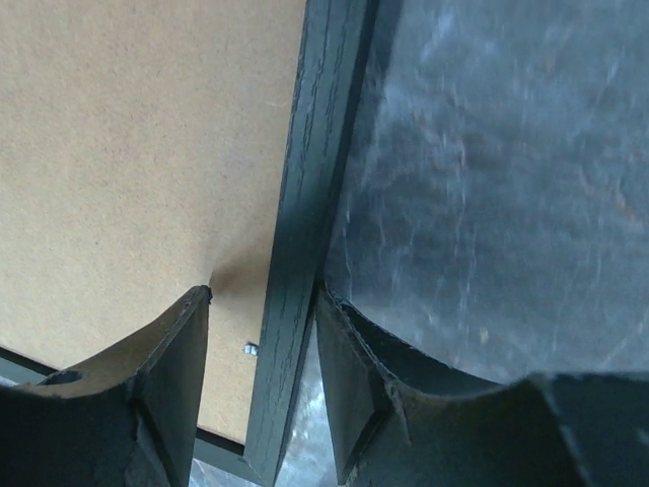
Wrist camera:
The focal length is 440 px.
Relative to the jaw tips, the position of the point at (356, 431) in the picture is lower.
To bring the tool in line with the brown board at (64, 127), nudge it left.
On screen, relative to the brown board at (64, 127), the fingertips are lower.
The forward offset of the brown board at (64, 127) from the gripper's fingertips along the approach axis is 50 mm.
